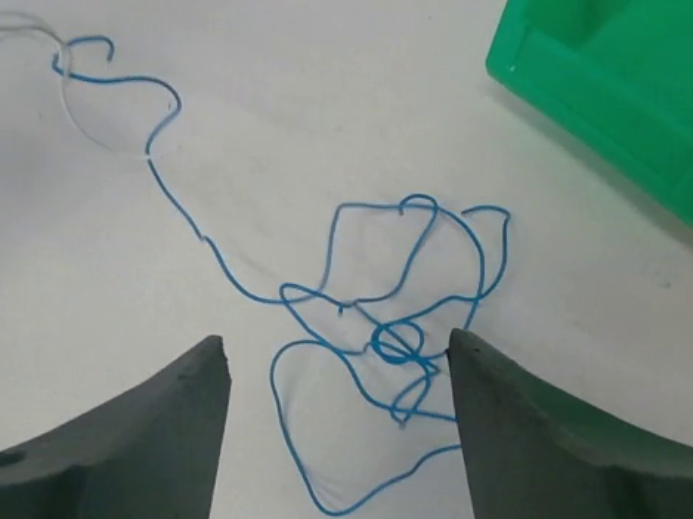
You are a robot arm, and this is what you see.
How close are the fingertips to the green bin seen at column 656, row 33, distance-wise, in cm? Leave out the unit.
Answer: 23.1
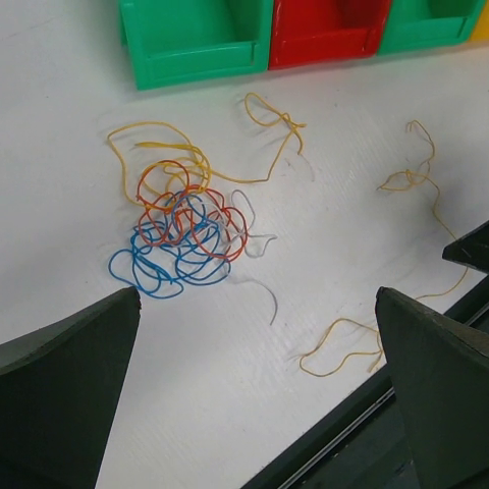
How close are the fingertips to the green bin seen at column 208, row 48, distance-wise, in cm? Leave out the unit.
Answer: 26.5
